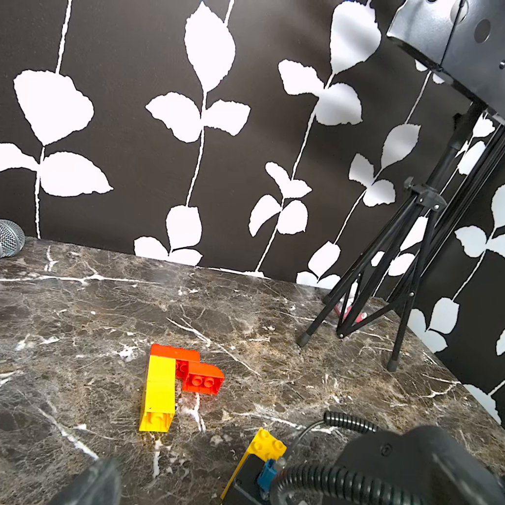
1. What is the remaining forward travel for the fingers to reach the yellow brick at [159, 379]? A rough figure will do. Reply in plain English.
The axial distance from the jaws to the yellow brick at [159, 379] is 0.23 m.
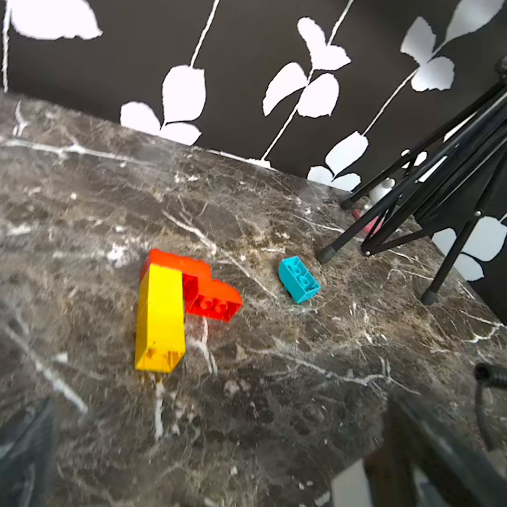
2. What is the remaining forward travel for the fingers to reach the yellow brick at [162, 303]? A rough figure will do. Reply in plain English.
The axial distance from the jaws to the yellow brick at [162, 303] is 0.17 m.
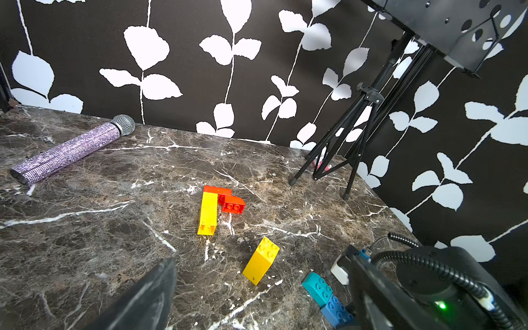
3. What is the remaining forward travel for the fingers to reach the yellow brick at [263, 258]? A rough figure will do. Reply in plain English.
The axial distance from the jaws to the yellow brick at [263, 258] is 0.13 m.
